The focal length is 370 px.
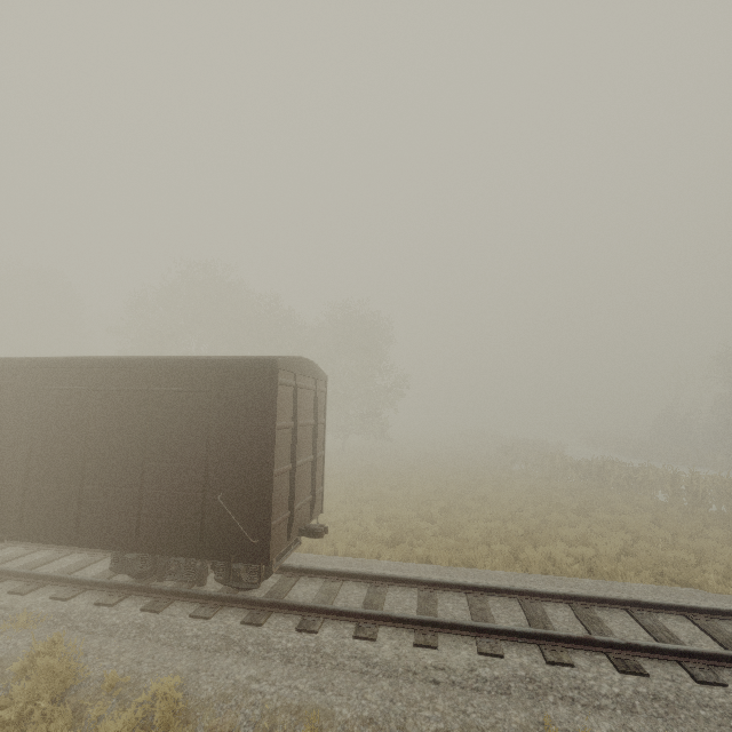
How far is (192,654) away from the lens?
6023mm

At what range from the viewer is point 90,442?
732 centimetres

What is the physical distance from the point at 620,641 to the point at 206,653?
6813 millimetres

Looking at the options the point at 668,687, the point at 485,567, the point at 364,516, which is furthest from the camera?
the point at 364,516

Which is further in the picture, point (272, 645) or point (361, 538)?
point (361, 538)

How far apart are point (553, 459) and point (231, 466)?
2329 cm

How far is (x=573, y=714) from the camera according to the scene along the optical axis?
499 cm

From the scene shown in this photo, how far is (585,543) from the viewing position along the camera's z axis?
11.7 m

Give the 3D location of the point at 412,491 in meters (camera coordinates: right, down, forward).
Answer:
(2.42, 6.54, 19.11)

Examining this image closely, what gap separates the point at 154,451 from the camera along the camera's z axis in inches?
278

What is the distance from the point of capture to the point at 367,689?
5.36 meters

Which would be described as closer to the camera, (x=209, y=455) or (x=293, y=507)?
(x=209, y=455)

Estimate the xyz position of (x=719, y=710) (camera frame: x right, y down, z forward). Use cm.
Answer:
(483, 471, 500)

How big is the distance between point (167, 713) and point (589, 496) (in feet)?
62.2

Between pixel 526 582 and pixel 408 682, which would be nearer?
pixel 408 682

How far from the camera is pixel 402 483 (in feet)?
70.5

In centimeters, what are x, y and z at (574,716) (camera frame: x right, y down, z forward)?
(282, 474, 495)

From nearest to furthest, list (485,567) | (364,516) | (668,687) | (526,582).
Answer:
(668,687)
(526,582)
(485,567)
(364,516)

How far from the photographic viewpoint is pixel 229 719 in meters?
4.92

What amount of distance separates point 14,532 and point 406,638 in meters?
7.97

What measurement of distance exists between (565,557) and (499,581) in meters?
3.10
